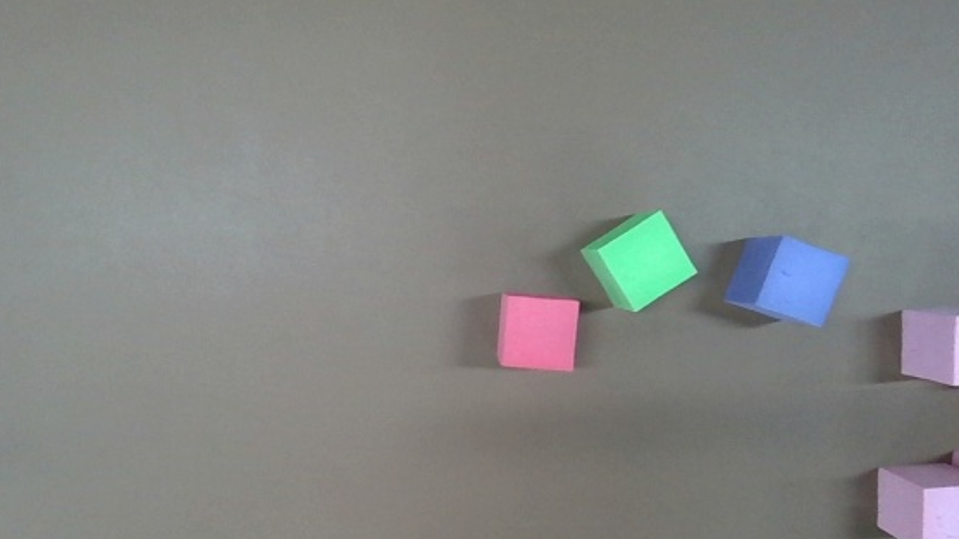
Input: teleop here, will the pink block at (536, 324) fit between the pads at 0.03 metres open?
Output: no
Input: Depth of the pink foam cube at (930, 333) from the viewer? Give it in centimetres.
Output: roughly 58.1 centimetres
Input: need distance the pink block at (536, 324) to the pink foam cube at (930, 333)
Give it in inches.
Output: roughly 13.9 inches
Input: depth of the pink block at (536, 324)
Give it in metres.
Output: roughly 0.557 metres
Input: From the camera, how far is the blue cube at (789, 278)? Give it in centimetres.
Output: roughly 54.5 centimetres
